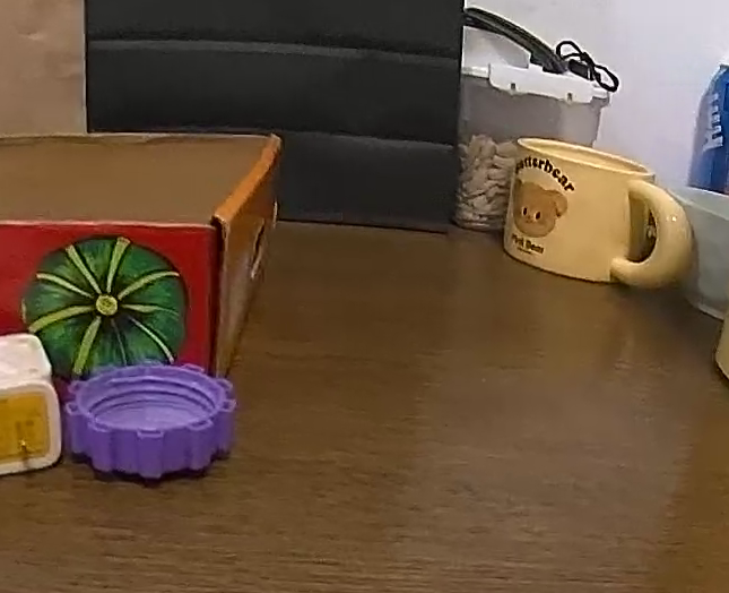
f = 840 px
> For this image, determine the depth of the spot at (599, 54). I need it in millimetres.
694
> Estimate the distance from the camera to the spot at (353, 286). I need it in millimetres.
462
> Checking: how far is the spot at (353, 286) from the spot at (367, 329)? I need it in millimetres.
66
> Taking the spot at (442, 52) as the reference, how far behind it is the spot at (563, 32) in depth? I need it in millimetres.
119
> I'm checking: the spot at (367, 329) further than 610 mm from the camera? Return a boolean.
false
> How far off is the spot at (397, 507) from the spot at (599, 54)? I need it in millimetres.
558
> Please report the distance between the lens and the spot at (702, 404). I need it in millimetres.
372
